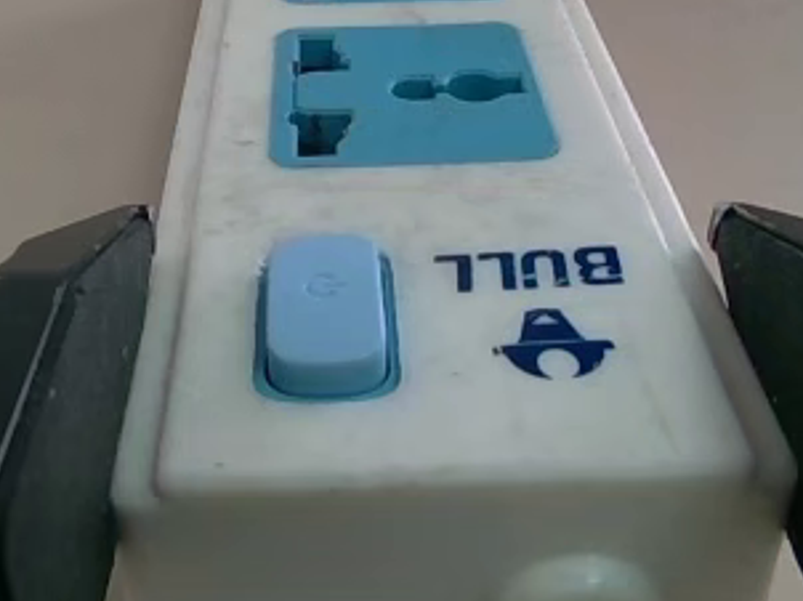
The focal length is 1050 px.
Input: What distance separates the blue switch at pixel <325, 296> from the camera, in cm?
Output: around 9.6 centimetres
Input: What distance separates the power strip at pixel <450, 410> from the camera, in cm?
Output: around 8.9 centimetres
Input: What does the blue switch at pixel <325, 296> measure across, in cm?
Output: around 1.2 centimetres
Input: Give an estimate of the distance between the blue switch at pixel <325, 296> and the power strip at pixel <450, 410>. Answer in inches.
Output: around 0.6 inches
